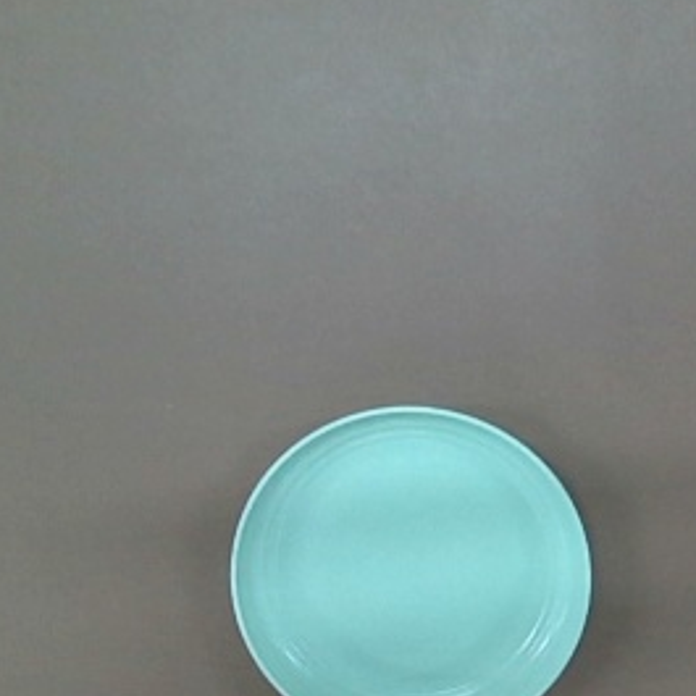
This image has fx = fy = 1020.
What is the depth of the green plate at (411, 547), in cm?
56.0
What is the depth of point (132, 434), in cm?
56.0
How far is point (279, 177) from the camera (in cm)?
52.9
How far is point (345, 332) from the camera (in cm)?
55.0
